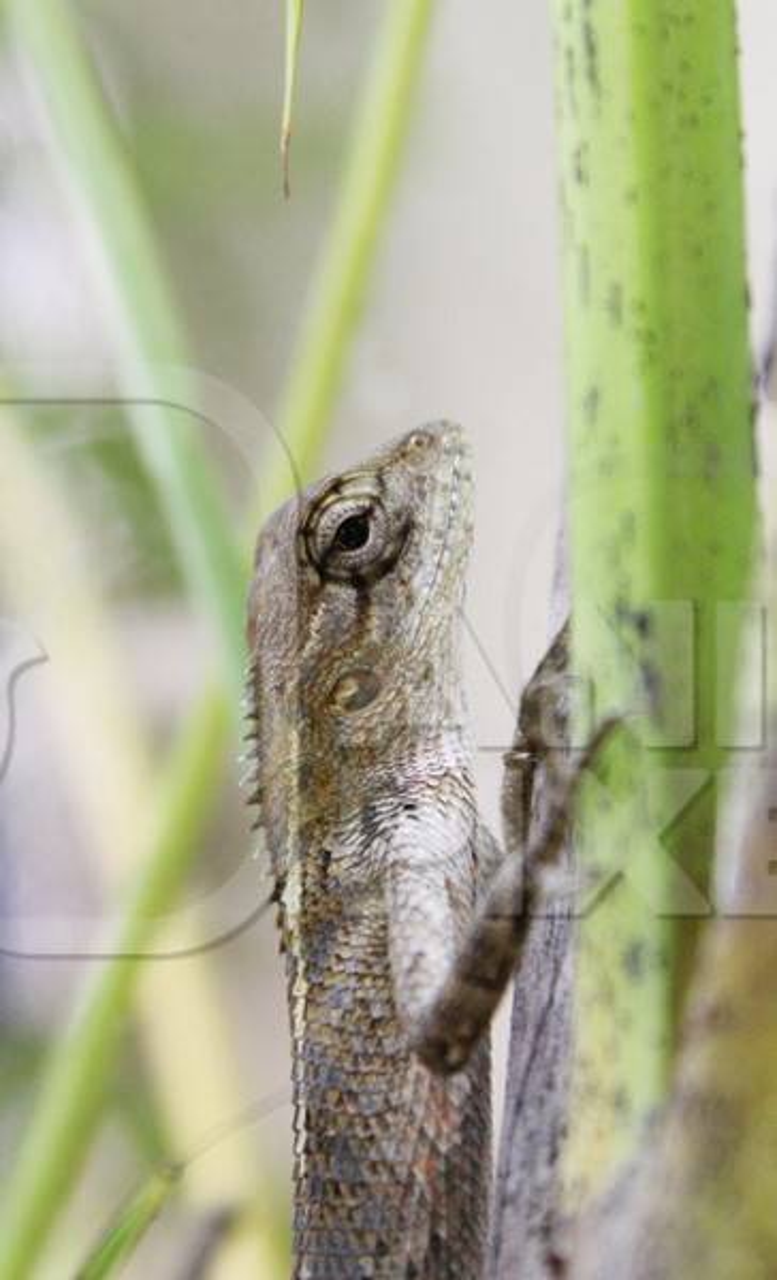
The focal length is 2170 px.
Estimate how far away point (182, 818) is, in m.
0.15
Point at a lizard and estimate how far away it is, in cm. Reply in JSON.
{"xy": [389, 858], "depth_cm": 15.0}
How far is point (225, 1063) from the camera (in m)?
0.16
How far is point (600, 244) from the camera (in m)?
0.12
